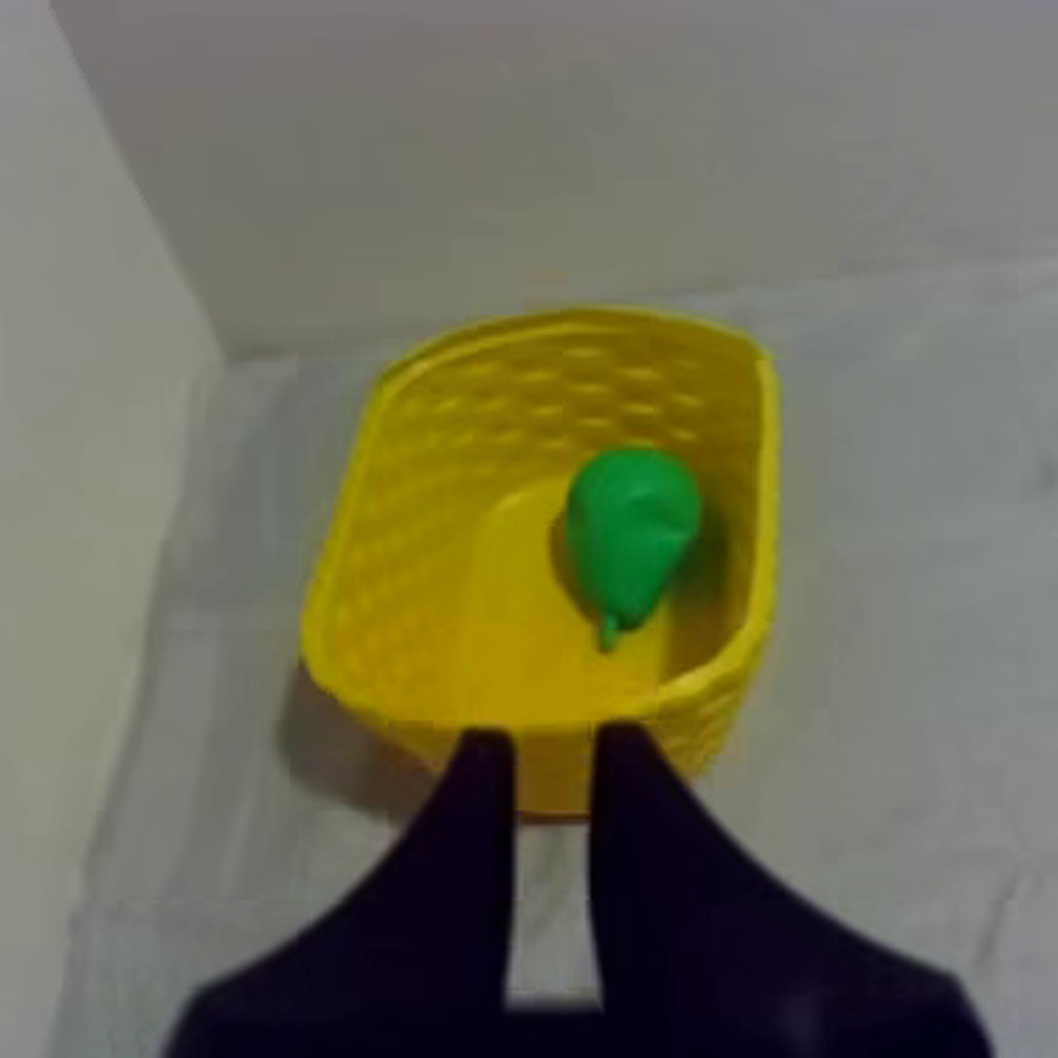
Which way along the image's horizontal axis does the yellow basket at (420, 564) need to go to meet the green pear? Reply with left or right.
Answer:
right
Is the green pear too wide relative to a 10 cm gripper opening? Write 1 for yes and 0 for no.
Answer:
0
